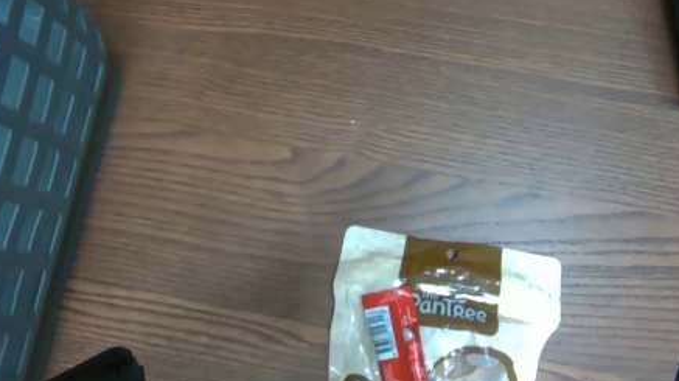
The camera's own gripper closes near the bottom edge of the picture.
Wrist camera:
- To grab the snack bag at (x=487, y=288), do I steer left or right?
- right
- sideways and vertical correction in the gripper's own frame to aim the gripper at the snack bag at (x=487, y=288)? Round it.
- right: 6 cm / down: 13 cm
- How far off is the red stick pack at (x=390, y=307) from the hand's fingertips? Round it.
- 23 cm
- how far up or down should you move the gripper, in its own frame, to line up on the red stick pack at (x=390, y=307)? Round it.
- down: 13 cm
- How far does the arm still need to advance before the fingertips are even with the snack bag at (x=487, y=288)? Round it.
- 21 cm
